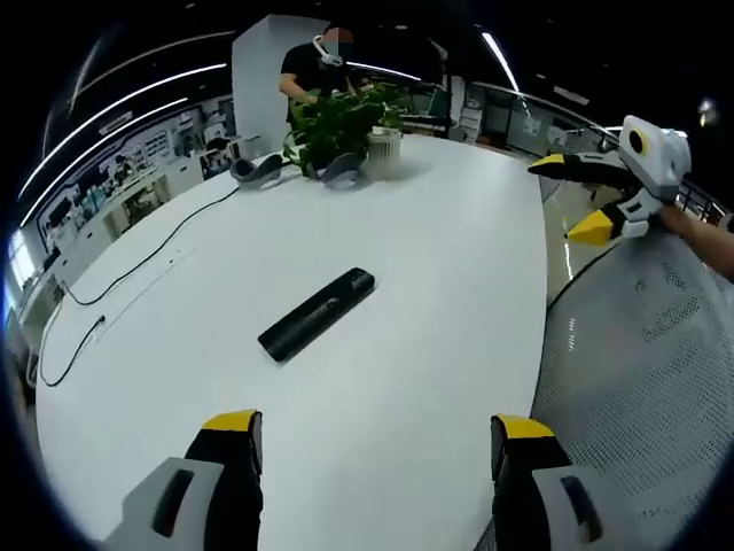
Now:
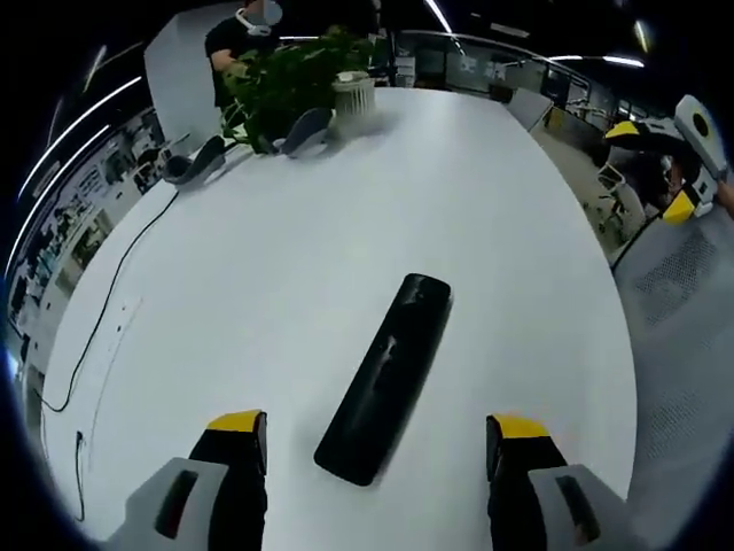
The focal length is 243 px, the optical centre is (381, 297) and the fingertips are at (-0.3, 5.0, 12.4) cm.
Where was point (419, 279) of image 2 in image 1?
[359, 272]
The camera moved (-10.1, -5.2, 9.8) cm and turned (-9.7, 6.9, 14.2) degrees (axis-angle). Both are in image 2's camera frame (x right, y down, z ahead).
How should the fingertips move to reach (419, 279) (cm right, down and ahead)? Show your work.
In image 1: (359, 272)
Lens distortion: small
Corrected for the turn = (359, 272) rotated by (9.7, -6.9, -14.2) degrees = (317, 239)
Parallax in x = 317 − 419 = -102 px
Pixels from centre = 317 − 381 = -64 px
Depth = (focal length × move right − pixels from centre × move ahead) ÷ parallax = (243 × (-10.1) − (-64) × 9.8) ÷ (-102) = (-2454.3 − (-627.2)) ÷ (-102) = -1827.1 ÷ (-102) = 17.9 cm
Right of the camera = (x − centre x) × depth ÷ focal length = (419 − 381) × 17.9 ÷ 243 = 2.8 cm
Down from the camera = (y − centre y) × depth ÷ focal length = (279 − 297) × 17.9 ÷ 243 = -1.3 cm
Offset = (right, down, depth) − fingertips = (2.8, -1.3, 17.9) − (-0.3, 5.0, 12.4) = (3.1, -6.3, 5.5) cm
Is that point where the fingertips would close? no
